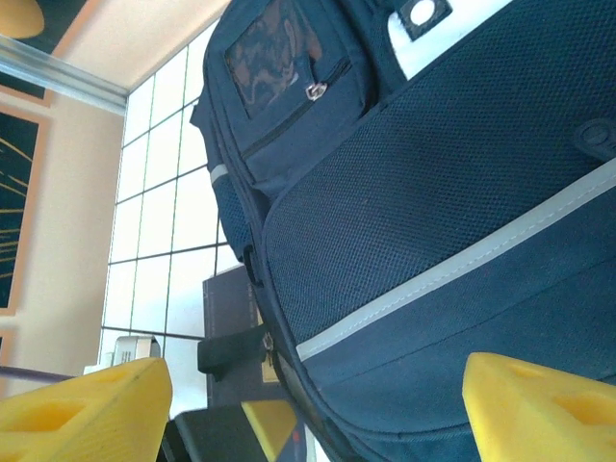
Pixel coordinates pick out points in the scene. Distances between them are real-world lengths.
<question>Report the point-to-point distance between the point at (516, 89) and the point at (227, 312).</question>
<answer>Roughly 12.2 inches.</answer>
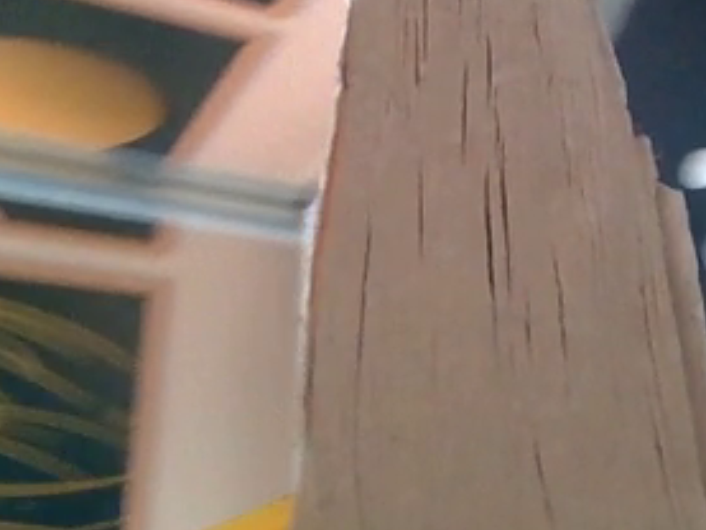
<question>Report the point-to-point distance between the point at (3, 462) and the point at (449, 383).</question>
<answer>Roughly 31.6 inches.</answer>
